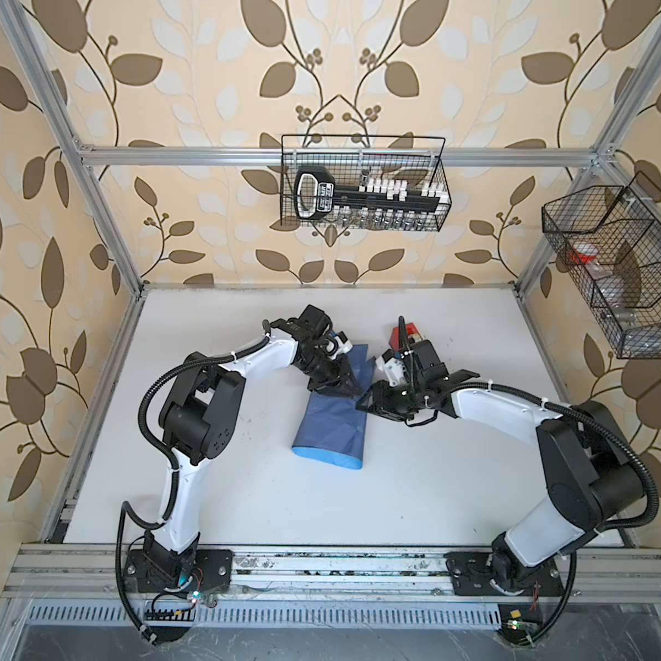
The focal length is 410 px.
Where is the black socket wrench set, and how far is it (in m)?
(376, 203), 0.847 m
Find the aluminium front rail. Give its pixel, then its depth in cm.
(39, 573), 76.4 cm
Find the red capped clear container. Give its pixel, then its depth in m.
(583, 252), 0.821 m
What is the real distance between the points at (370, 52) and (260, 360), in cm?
64.0
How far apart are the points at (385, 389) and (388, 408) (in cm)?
3.8
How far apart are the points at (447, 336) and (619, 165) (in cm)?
53.1
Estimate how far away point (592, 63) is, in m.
0.801
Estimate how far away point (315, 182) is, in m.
0.825
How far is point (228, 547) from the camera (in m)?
0.789
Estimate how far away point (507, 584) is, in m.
0.666
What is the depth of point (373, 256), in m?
1.183
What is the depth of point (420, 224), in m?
0.899
